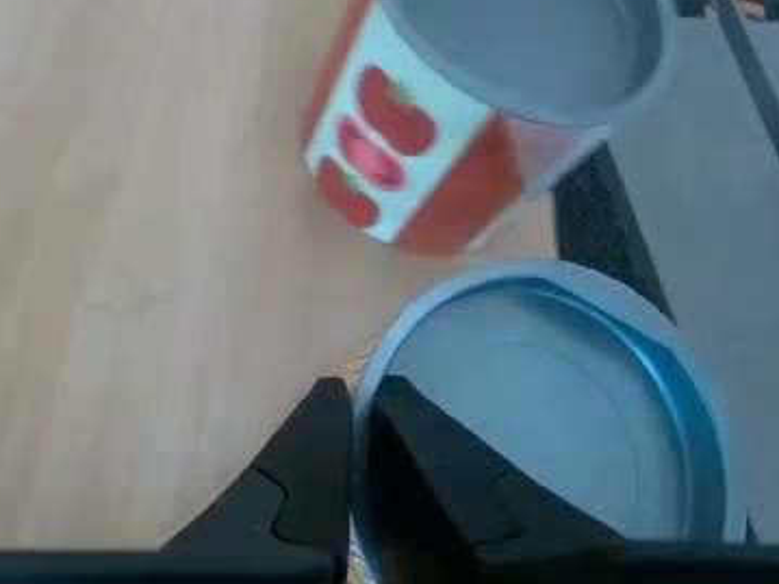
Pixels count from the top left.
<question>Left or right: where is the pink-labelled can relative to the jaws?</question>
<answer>It's right for the pink-labelled can.</answer>
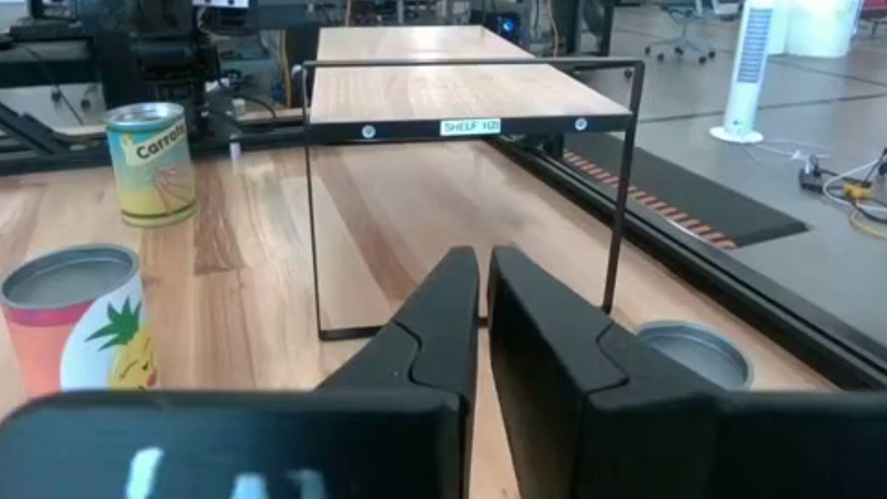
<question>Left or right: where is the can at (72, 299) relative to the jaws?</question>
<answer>It's left for the can at (72, 299).</answer>
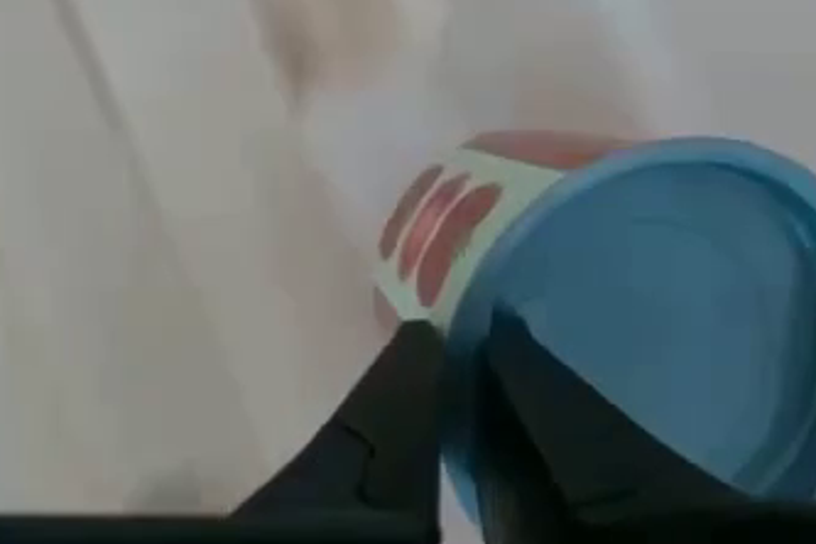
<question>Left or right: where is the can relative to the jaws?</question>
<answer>It's right for the can.</answer>
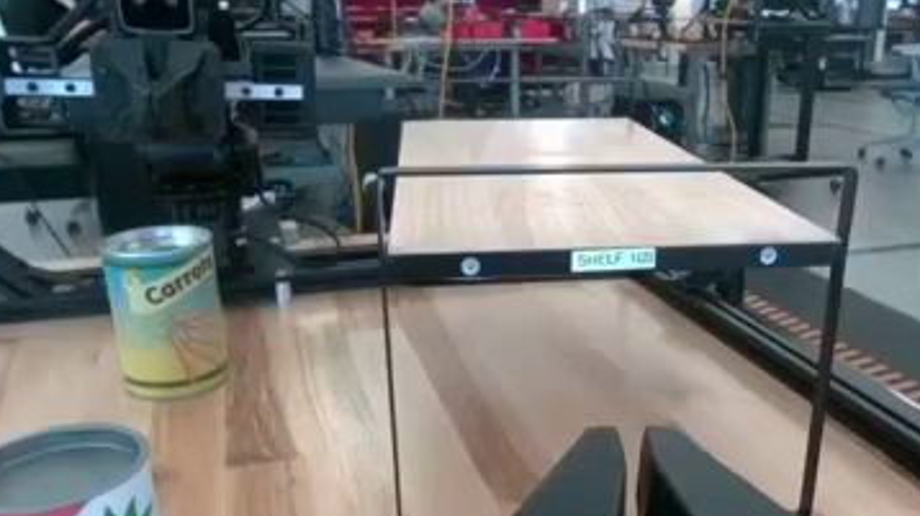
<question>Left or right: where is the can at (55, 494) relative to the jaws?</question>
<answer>It's left for the can at (55, 494).</answer>
